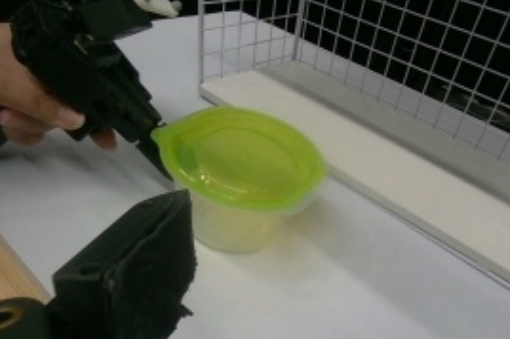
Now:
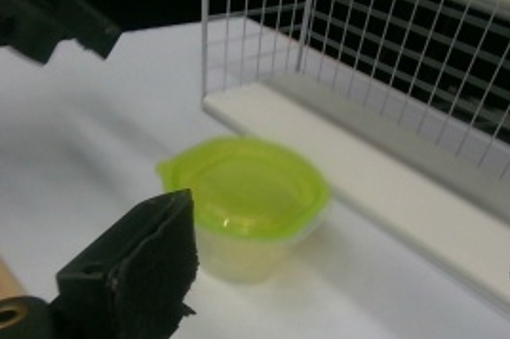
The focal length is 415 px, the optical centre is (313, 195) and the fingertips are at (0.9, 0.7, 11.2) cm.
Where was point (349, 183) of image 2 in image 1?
[345, 163]
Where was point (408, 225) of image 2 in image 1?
[405, 202]
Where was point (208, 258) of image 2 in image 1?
[203, 229]
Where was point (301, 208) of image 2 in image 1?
[297, 182]
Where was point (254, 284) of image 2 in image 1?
[249, 254]
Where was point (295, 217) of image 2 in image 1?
[291, 190]
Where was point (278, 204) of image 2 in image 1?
[274, 177]
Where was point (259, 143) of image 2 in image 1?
[258, 116]
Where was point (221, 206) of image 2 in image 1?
[218, 177]
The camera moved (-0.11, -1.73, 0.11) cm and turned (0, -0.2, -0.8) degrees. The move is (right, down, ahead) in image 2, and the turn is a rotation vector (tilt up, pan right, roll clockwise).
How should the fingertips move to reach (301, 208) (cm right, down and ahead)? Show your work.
Same point in image 1: (297, 182)
Lens distortion: small
Corrected for the turn = (297, 182) rotated by (0, 0.2, 0.8) degrees = (299, 182)
Disparity in y = 182 − 208 = -26 px
Pixels from centre = 182 − 195 = -13 px
Depth = (focal length × move down − pixels from centre × move ahead) / disparity = (415 × (-1.73) − (-13) × 0.11) / (-26) = (-717.95 − (-1.43)) / (-26) = -716.52 / (-26) = 27.6 cm
Right of the camera = (x − centre x) × depth / focal length = (301 − 313) × 27.6 / 415 = -0.8 cm
Down from the camera = (y − centre y) × depth / focal length = (208 − 195) × 27.6 / 415 = 0.9 cm
Offset = (right, down, depth) − fingertips = (-0.8, 0.9, 27.6) − (0.9, 0.7, 11.2) = (-1.7, 0.2, 16.4) cm
Between the fingers? no
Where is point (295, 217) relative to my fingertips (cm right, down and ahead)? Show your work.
Same point in image 1: (291, 190)
Lens distortion: small
Corrected for the turn = (291, 190) rotated by (0, 0.2, 0.8) degrees = (293, 190)
Disparity in y = 190 − 217 = -27 px
Pixels from centre = 190 − 195 = -5 px
Depth = (focal length × move down − pixels from centre × move ahead) / disparity = (415 × (-1.73) − (-5) × 0.11) / (-27) = (-717.95 − (-0.55)) / (-27) = -717.4 / (-27) = 26.6 cm
Right of the camera = (x − centre x) × depth / focal length = (295 − 313) × 26.6 / 415 = -1.2 cm
Down from the camera = (y − centre y) × depth / focal length = (217 − 195) × 26.6 / 415 = 1.4 cm
Offset = (right, down, depth) − fingertips = (-1.2, 1.4, 26.6) − (0.9, 0.7, 11.2) = (-2.1, 0.7, 15.4) cm
Between the fingers? no
